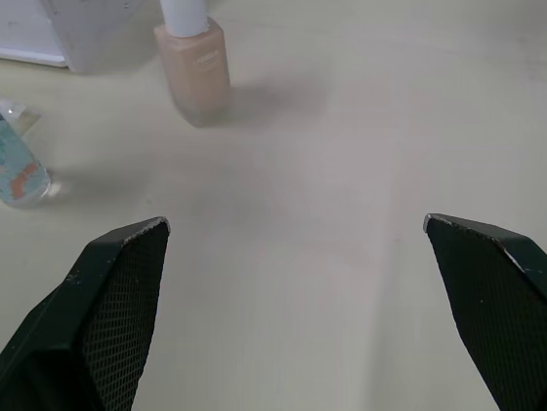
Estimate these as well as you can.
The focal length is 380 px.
Check whether the distance from the camera to point [485, 234] exceeds 130 mm.
No
Point [219, 85] closer than 200 mm to the lens?
No
what's the real distance point [151, 251] to point [105, 359]
Measure in millimetres.
30 mm
please estimate depth for point [494, 234]
Measure in millimetres.
78 mm
